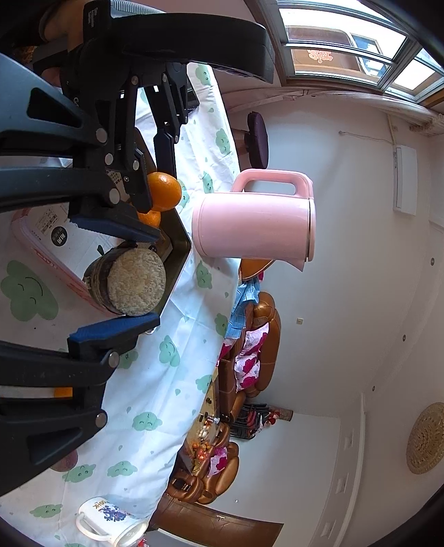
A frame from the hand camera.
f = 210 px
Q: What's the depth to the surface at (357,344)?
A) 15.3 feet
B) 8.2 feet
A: B
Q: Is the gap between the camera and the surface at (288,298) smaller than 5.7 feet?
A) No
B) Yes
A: A
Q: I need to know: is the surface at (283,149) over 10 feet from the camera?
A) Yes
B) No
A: B
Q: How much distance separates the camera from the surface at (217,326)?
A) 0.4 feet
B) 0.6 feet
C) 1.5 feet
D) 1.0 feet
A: C
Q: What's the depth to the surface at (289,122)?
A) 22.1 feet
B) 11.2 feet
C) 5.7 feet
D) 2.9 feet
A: C
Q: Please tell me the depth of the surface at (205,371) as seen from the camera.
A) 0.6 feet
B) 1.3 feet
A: B
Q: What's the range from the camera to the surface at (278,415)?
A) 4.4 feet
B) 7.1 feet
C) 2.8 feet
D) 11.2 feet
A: D
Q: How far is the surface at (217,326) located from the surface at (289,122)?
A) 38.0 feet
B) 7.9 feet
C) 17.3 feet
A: B
